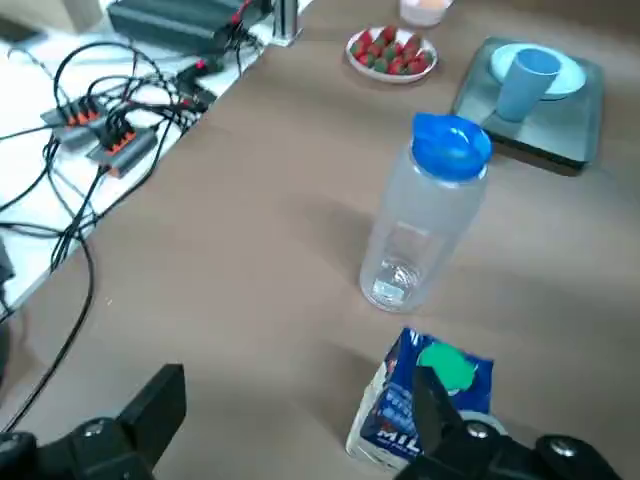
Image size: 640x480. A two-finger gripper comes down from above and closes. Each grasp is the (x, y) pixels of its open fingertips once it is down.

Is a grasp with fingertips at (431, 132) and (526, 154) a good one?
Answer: No

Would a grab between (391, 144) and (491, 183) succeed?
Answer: Yes

